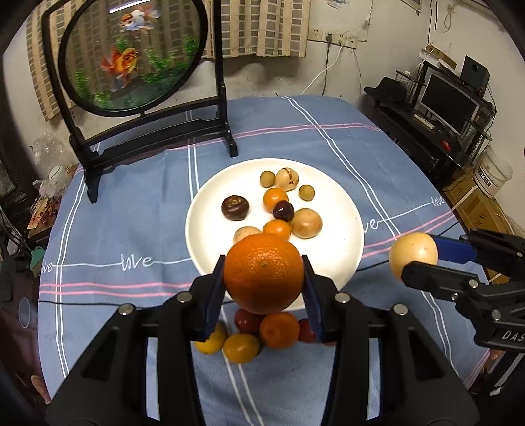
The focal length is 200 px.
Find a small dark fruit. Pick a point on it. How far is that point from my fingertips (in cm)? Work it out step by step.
Where the fingertips would meet: at (261, 260), depth ≈ 13.1 cm
Small dark fruit: at (283, 210), depth ≈ 26.7 cm
Ahead = object depth - fingertip depth = 26.7 - 13.1 = 13.6 cm
Right of the fingertips ≈ 2.8 cm
Down from the fingertips ≈ -3.1 cm
Distance = √(ahead² + right² + down²) = √(13.6² + 2.8² + (-3.1)²) = 14.2 cm
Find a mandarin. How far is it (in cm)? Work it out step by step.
Position in the image: (263, 266)
Opposite edges: (223, 273), (303, 273)
Apparent size = 303 - 223 = 80 px
Actual size ≈ 4.0 cm
Depth = focal length × actual size / apparent size = 200 × 4.0 / 80 = 10.0 cm
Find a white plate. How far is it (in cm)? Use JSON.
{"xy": [334, 253], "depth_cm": 27.1}
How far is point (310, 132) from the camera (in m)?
0.44
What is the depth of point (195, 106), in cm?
36.0
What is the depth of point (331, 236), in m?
0.29
